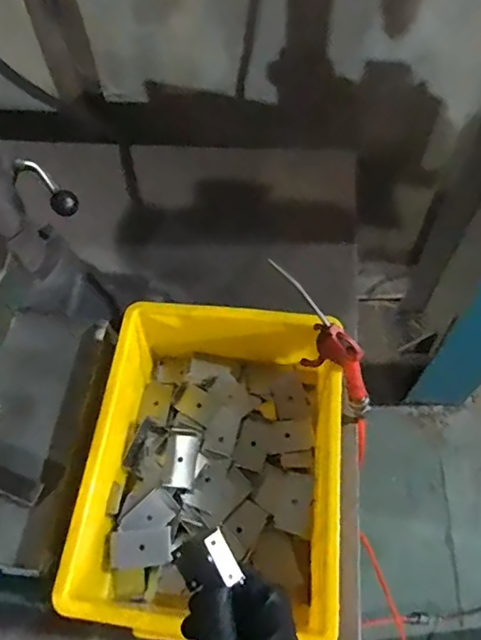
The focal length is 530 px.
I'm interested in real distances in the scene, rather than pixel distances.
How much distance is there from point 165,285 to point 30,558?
0.398 m

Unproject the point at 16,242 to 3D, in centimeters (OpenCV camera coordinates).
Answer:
(-28.9, -10.1, 67.1)

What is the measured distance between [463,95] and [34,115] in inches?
37.26

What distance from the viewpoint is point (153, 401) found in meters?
0.677

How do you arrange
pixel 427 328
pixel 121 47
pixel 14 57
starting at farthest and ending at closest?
1. pixel 427 328
2. pixel 121 47
3. pixel 14 57

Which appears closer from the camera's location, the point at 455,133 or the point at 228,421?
the point at 228,421

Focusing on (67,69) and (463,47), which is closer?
(463,47)

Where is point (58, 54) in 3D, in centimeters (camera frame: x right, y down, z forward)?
(-39.5, -57.8, 112.0)

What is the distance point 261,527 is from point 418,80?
0.965m

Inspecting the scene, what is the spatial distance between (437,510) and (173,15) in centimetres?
130.0

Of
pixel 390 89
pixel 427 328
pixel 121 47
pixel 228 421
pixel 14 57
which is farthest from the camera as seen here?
pixel 427 328

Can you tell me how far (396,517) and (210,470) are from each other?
35.21 inches

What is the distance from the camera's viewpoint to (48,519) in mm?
575

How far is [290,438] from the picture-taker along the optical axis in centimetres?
64.5

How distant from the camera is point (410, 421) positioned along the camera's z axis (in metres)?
1.409

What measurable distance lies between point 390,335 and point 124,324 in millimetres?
1130

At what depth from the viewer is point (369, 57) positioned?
1.082 metres

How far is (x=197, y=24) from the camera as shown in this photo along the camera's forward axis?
1100 mm

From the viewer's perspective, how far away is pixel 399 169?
1.401 metres

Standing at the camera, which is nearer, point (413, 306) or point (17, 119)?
point (17, 119)

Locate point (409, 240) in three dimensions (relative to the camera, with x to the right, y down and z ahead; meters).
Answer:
(0.489, -0.232, 1.530)

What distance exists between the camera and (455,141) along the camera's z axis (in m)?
1.180

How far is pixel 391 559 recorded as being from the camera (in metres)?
1.290
